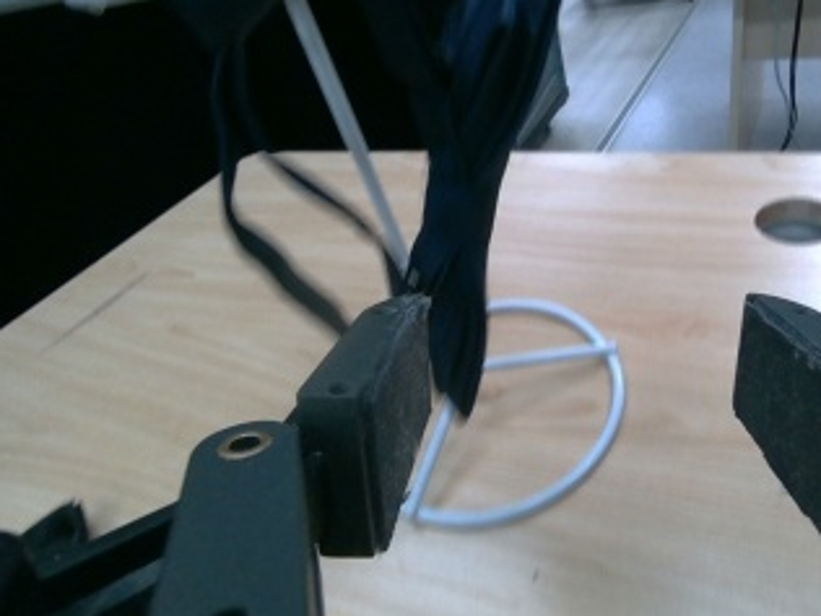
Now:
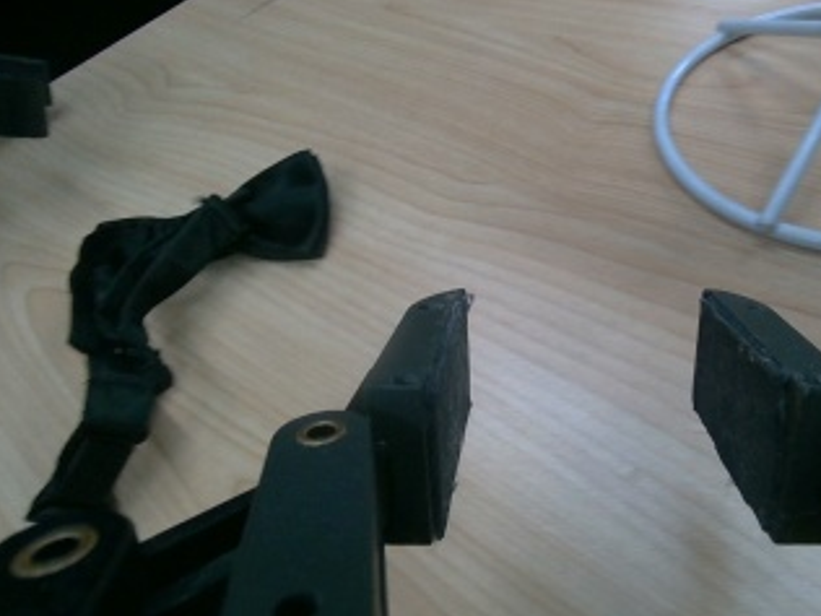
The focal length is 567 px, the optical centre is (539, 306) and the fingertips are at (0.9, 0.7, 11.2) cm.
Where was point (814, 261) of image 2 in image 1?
[448, 538]
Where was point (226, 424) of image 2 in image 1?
out of view
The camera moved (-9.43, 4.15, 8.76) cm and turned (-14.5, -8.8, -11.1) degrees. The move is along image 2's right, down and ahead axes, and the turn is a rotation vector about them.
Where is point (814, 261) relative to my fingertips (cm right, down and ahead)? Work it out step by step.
Same point in image 1: (448, 538)
Lens distortion: small
Corrected for the turn = (448, 538) rotated by (14.5, 8.8, 11.1) degrees = (512, 370)
Parallax in x = 512 - 814 = -302 px
Pixels from centre = 512 - 539 = -27 px
Depth = (focal length × move right - pixels from centre × move ahead) / parallax = (567 × (-9.43) - (-27) × 8.76) / (-302) = (-5346.81 - (-236.52)) / (-302) = -5110.29 / (-302) = 16.9 cm
Right of the camera = (x - centre x) × depth / focal length = (814 - 539) × 16.9 / 567 = 8.2 cm
Down from the camera = (y - centre y) × depth / focal length = (261 - 306) × 16.9 / 567 = -1.3 cm
Offset = (right, down, depth) - fingertips = (8.2, -1.3, 16.9) - (0.9, 0.7, 11.2) = (7.3, -2.0, 5.7) cm
Between the fingers? no
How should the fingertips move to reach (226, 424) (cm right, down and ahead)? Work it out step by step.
Same point in image 1: out of view, so can't triangulate
Estimated depth ≈ 16.9 cm
Right of the camera = (x - centre x) × depth / focal length = (226 - 539) × 16.9 / 567 = -9.3 cm
Down from the camera = (y - centre y) × depth / focal length = (424 - 306) × 16.9 / 567 = 3.5 cm
Offset = (right, down, depth) - fingertips = (-9.3, 3.5, 16.9) - (0.9, 0.7, 11.2) = (-10.2, 2.8, 5.7) cm
Between the fingers? no
